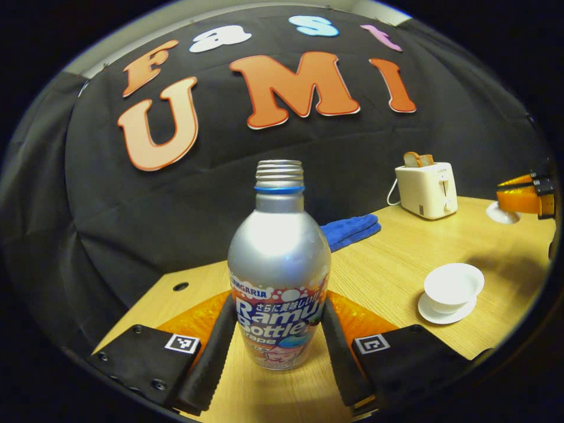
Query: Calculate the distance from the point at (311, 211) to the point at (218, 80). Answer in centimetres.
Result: 51.9 cm.
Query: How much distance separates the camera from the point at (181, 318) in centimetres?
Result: 8.5 cm.
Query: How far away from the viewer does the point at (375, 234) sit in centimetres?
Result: 45.6 cm.
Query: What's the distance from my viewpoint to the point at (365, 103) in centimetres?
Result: 47.5 cm.
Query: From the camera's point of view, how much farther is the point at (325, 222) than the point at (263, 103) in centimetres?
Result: 15.1 cm.
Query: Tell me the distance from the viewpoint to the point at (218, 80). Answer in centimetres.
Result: 38.4 cm.
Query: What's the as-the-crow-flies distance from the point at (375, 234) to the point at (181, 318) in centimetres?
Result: 48.4 cm.
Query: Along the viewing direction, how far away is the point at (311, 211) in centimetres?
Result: 55.1 cm.
